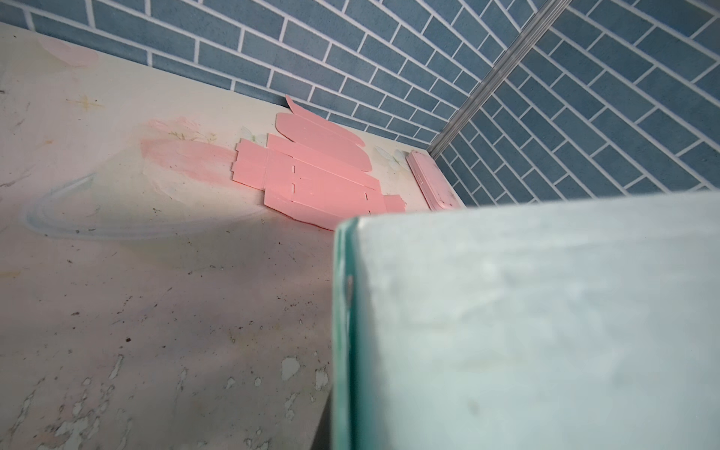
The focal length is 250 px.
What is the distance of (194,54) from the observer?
0.43 m

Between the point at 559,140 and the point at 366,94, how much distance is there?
0.49 metres

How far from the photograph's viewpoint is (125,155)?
290mm

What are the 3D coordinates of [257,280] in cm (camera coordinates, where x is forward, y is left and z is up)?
(28.7, 10.6, -3.7)

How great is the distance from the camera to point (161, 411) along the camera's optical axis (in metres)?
0.19

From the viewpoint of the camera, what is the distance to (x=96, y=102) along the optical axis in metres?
0.31

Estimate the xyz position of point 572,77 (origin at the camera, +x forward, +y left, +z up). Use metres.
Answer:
(0.602, -0.530, 0.374)

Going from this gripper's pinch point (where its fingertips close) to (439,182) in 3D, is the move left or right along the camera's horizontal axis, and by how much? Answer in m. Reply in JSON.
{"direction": "right", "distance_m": 0.230}

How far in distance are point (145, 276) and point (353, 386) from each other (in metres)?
0.24

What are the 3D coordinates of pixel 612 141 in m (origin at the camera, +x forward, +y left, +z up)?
(0.554, -0.574, 0.213)

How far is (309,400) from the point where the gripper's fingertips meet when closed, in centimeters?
18.2

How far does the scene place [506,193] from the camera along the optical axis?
726mm

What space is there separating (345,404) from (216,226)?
0.28 metres

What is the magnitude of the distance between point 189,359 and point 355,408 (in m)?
0.21

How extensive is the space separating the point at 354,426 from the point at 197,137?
0.41 metres

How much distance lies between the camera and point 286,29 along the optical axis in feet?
1.47

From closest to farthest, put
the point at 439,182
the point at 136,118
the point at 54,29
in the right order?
the point at 136,118 → the point at 54,29 → the point at 439,182

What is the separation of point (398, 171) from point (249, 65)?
1.226ft

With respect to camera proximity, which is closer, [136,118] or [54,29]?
[136,118]

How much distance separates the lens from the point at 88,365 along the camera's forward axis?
186 millimetres

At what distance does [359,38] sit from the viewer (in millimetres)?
507

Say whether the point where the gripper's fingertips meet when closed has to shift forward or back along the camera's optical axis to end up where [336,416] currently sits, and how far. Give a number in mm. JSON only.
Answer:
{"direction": "back", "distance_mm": 22}

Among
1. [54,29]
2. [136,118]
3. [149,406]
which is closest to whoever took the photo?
[149,406]

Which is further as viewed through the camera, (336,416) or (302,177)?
(302,177)

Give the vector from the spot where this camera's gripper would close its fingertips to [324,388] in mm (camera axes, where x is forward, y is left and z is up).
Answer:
(167, 25, -86)

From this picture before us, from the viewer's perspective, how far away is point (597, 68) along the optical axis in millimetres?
569
